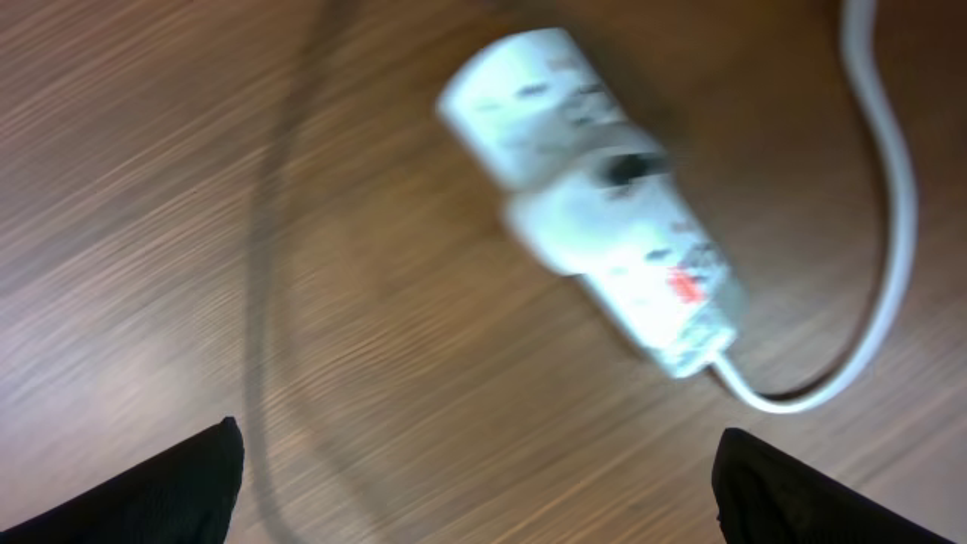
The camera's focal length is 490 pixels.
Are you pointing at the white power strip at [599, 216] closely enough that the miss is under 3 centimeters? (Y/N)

N

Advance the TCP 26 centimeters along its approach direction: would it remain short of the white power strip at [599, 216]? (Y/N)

N

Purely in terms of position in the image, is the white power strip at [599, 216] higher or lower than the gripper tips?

higher

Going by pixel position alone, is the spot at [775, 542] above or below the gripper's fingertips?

below

